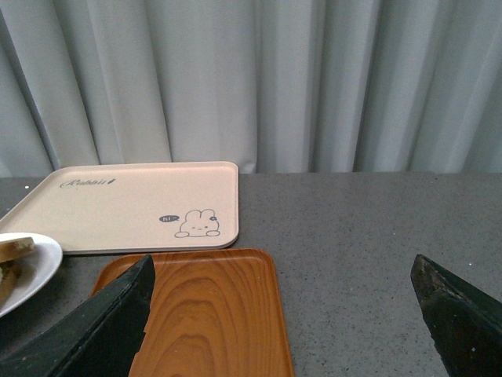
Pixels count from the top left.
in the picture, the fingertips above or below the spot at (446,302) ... above
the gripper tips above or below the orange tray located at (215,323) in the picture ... above
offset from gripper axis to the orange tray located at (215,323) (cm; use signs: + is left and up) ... (4.8, -22.7)
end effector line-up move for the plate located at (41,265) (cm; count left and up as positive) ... (28.6, -21.8)
